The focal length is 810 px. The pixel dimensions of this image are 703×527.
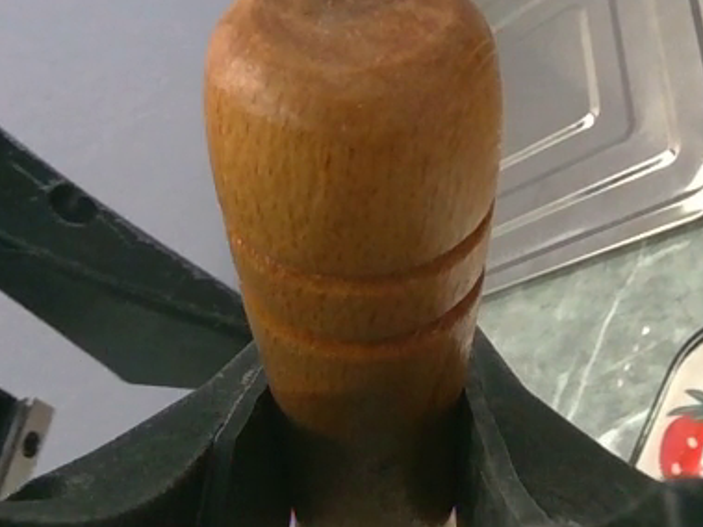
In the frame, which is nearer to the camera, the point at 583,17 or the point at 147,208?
the point at 583,17

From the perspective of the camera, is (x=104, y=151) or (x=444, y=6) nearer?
(x=444, y=6)

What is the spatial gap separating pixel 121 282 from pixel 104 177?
0.55 metres

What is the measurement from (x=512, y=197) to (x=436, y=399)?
0.41 m

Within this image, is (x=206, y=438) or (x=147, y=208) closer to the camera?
(x=206, y=438)

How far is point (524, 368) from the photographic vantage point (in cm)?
45.4

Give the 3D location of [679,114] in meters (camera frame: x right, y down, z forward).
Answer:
(0.173, -0.079, 0.410)

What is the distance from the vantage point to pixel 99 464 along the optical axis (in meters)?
0.08

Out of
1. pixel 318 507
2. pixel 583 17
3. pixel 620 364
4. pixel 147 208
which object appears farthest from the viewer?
pixel 147 208

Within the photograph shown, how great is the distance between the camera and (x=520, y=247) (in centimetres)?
47.8

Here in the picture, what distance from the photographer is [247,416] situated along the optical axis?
9.7 cm

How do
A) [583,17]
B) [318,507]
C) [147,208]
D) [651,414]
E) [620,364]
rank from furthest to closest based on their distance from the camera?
[147,208] > [583,17] > [620,364] > [651,414] > [318,507]

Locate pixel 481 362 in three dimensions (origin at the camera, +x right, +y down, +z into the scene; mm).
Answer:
(19, 14, 117)

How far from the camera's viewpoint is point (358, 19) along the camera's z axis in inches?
2.82

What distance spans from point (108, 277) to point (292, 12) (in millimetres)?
95

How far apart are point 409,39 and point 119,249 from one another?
102 millimetres

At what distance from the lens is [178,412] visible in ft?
0.33

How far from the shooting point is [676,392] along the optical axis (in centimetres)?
37.3

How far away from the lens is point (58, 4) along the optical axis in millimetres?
656

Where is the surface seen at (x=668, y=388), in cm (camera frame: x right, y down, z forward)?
(15.2, 6.0, 37.7)

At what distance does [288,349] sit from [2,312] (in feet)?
1.98

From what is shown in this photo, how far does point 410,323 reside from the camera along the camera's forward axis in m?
0.09
